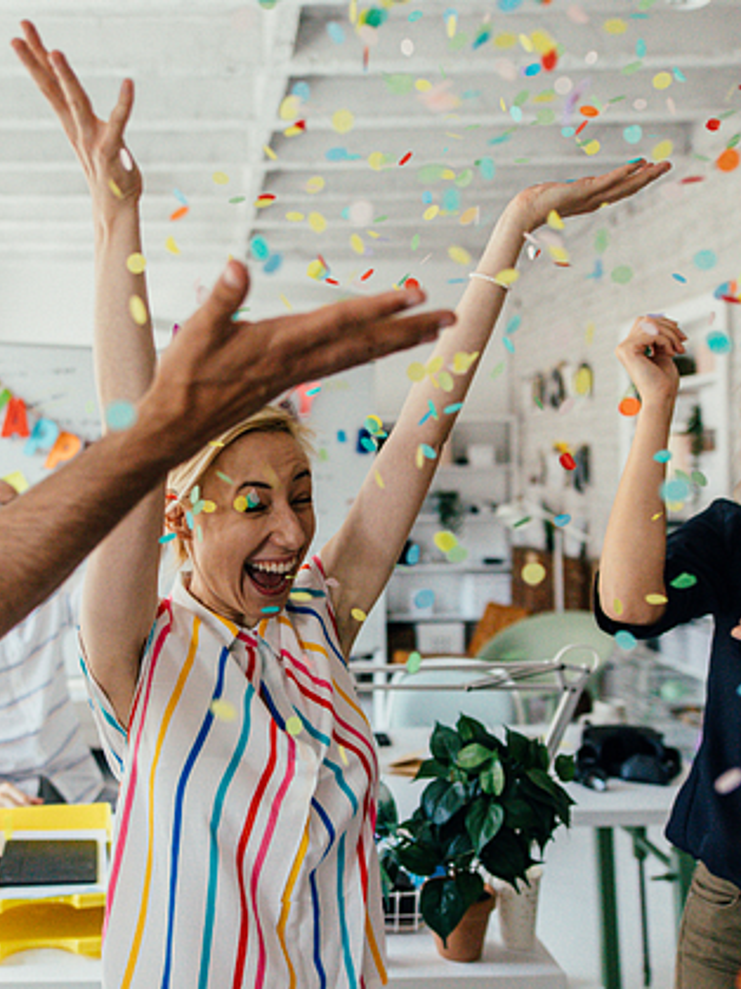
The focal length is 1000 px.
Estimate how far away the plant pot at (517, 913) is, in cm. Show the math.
Opposite edges: (531, 866), (523, 951)
Actual span ≈ 15.7 cm
Span in the image = √((531 - 523)² + (951 - 866)²) = 85 px
Distance = focal length · actual span / span in the image = 1000 · 15.7 / 85 = 184.7 cm
